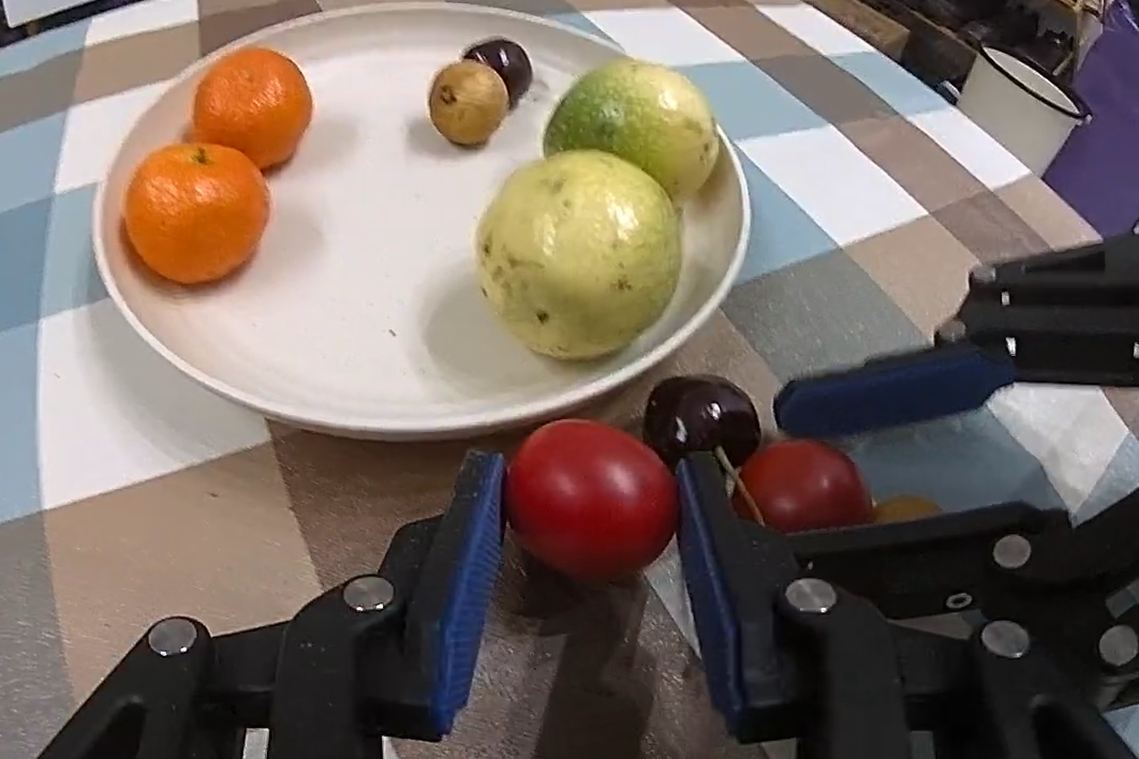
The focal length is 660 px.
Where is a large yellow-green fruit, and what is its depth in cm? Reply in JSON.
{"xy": [580, 242], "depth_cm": 15.7}
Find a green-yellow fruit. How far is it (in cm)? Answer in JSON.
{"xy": [639, 112], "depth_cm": 20.5}
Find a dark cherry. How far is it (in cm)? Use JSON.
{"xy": [693, 412], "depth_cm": 16.1}
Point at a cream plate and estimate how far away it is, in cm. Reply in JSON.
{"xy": [359, 325], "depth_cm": 18.9}
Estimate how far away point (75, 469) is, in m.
0.14
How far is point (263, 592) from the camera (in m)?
0.13
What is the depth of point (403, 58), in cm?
28.3
